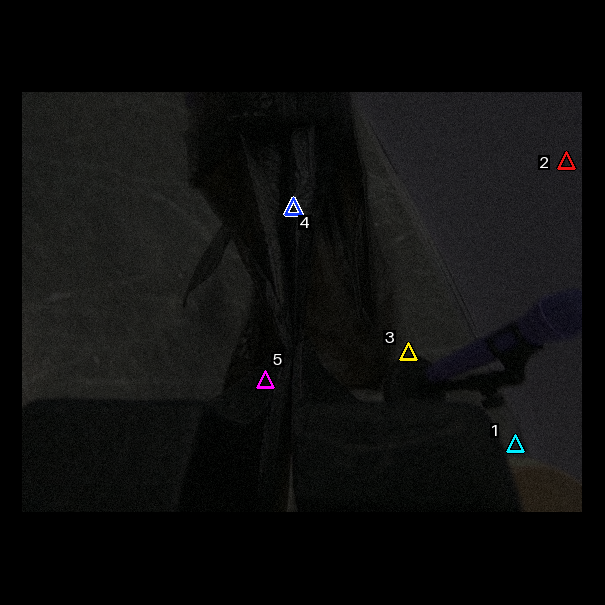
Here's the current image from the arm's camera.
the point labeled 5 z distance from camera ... 0.094 m
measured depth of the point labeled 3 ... 0.576 m
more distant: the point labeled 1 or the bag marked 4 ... the point labeled 1
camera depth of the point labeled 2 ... 0.471 m
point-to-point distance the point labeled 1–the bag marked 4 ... 0.683 m
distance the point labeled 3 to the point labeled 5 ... 0.518 m
